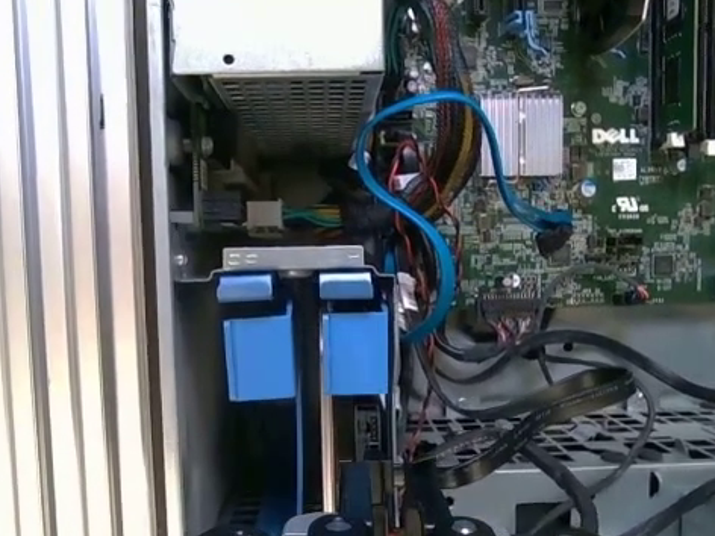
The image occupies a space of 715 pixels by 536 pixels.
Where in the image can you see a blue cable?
(490, 150)

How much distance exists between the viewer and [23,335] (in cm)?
32.5

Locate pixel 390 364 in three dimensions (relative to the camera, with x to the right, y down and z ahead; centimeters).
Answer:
(1.0, 3.1, 19.4)

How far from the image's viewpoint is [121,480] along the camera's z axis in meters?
0.33

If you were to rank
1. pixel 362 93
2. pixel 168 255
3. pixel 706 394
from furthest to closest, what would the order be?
pixel 706 394, pixel 362 93, pixel 168 255

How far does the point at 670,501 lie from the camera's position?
0.840 feet

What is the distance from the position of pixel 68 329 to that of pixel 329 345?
20.8cm

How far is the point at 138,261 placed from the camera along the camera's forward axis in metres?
0.33

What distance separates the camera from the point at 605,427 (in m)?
0.31

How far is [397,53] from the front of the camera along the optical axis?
0.30 meters

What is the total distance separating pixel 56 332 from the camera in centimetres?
32.7

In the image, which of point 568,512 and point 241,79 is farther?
point 568,512

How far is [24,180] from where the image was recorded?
0.33m

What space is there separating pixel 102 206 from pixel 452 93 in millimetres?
211

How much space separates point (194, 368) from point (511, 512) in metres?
0.15

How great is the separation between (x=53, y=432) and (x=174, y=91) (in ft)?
0.77

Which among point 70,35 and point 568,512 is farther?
point 70,35

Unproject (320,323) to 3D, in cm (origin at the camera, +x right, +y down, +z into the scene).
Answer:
(-1.2, 1.8, 19.4)
